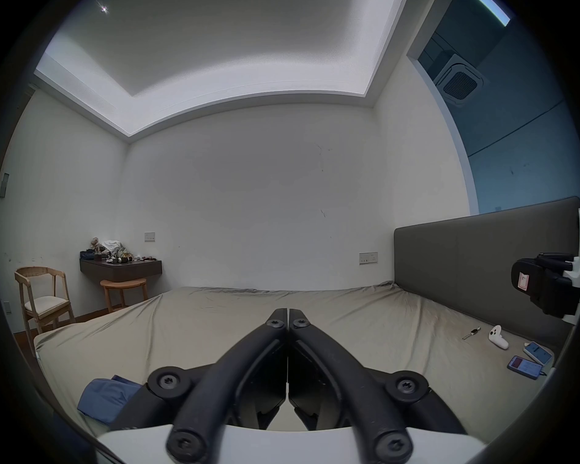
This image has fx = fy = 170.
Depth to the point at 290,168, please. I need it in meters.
1.49 metres.

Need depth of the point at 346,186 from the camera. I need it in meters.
1.46 metres.

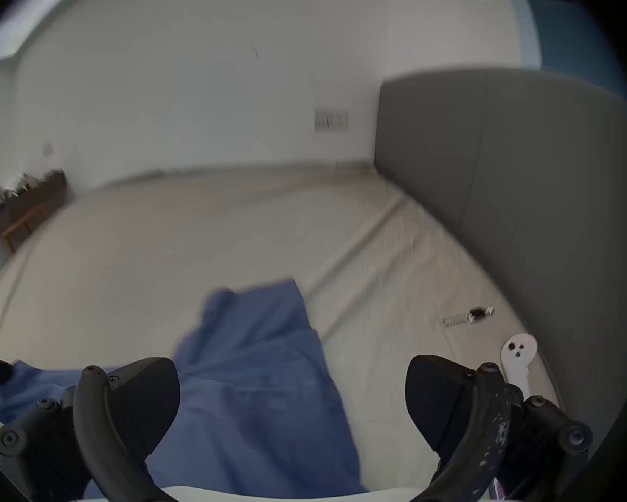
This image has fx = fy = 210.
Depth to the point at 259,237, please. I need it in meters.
0.48 metres.

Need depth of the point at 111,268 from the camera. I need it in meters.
0.36 metres.

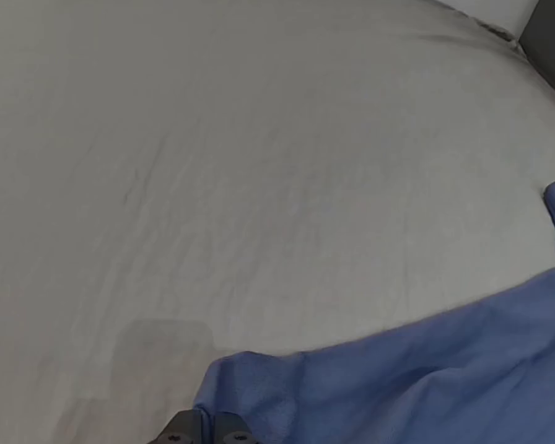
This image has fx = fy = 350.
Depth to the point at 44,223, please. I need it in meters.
0.18 metres.

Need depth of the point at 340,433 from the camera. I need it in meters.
0.15 metres.

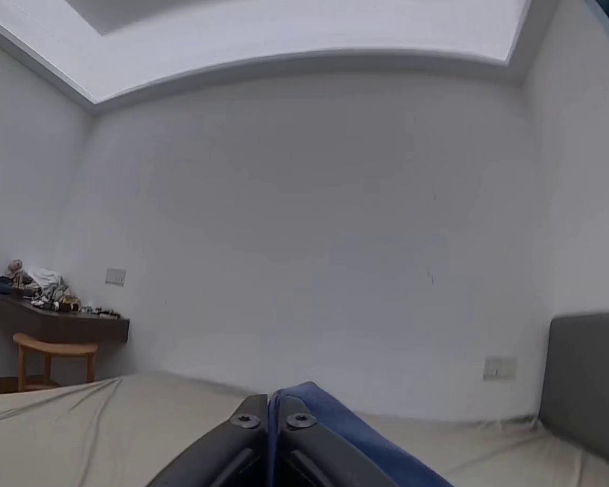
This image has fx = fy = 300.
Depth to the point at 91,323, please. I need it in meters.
1.31 metres.

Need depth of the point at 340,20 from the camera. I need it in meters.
1.56 metres.

